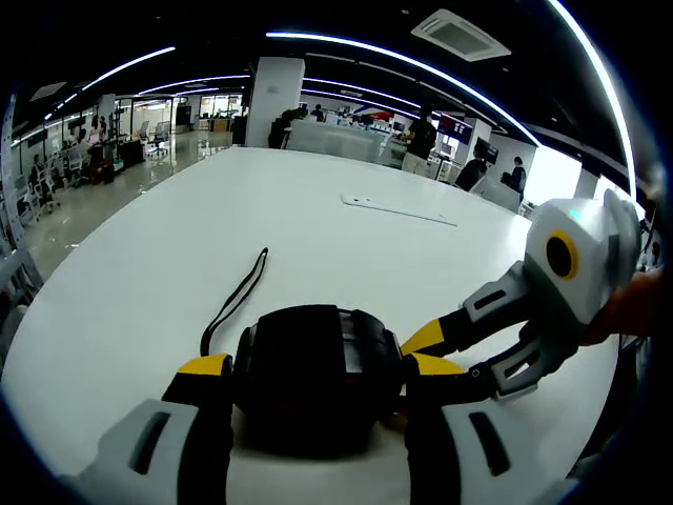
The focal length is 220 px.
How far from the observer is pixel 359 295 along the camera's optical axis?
225 millimetres

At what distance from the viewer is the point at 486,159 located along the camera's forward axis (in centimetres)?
254.9

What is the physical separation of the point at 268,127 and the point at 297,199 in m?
4.917

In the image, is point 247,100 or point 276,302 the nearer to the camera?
point 276,302

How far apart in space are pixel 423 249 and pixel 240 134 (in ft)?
17.760

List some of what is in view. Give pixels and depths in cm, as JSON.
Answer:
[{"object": "tape measure", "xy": [315, 357], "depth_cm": 7.4}]

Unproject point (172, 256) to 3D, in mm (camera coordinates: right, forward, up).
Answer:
(-184, 217, -1)

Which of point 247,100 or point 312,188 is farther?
point 247,100

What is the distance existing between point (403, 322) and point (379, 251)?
124mm

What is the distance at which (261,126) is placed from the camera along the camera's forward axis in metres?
4.228

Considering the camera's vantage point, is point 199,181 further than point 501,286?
Yes

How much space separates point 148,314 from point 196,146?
5.266 meters

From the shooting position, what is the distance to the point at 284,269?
23.7 cm

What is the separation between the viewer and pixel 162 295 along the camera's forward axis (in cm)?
16.9

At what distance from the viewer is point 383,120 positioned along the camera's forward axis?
5.164 metres

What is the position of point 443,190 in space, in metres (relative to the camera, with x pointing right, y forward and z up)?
(0.493, 0.835, 0.278)

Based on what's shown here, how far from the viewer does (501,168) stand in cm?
463.0

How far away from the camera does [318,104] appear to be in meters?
5.029
